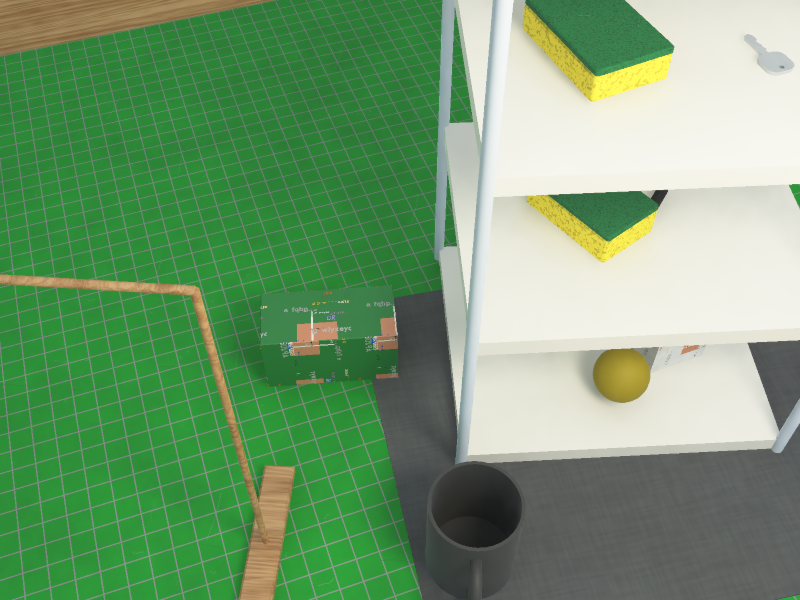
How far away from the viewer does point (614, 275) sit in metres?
0.805

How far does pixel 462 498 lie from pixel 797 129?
1.398 ft

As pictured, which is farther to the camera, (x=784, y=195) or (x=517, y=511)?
(x=784, y=195)

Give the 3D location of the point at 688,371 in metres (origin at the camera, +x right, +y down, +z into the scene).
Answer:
(0.302, 0.075, 0.966)

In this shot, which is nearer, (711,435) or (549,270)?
(549,270)

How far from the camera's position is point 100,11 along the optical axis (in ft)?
9.615

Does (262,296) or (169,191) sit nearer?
(262,296)

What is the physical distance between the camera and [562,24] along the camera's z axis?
2.212 feet

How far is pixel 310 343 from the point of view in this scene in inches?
36.37

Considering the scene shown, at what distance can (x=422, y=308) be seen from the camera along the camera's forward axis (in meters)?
1.043

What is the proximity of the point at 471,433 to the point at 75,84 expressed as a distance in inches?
31.02

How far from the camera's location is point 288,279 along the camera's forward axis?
1.074 m

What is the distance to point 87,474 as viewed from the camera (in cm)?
91.7

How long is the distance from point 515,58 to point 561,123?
7.9 cm

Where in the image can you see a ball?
[621,375]

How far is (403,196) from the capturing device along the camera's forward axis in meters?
1.159

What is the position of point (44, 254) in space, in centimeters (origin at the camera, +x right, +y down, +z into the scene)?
(-42.5, -5.4, 110.2)

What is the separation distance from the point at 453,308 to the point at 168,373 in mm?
318

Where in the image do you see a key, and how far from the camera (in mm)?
(770, 59), 689 mm
